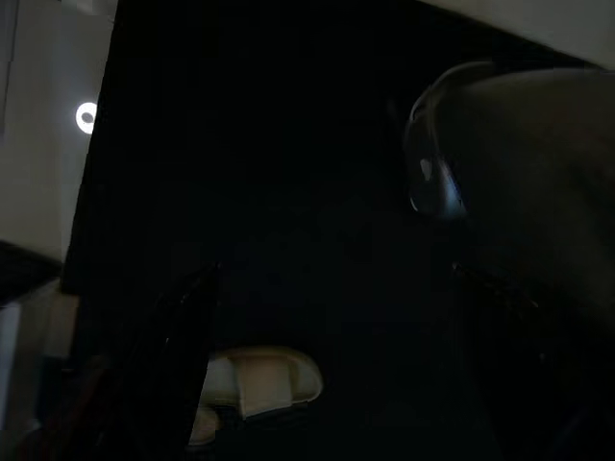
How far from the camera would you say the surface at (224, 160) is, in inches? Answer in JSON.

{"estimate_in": 17}

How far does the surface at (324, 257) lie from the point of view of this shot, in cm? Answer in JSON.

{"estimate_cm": 46}

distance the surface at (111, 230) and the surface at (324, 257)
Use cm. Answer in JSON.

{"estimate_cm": 25}

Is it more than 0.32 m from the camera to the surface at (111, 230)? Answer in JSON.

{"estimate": true}

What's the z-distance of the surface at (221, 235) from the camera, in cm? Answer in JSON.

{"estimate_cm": 44}

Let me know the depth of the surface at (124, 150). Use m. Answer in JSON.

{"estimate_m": 0.42}

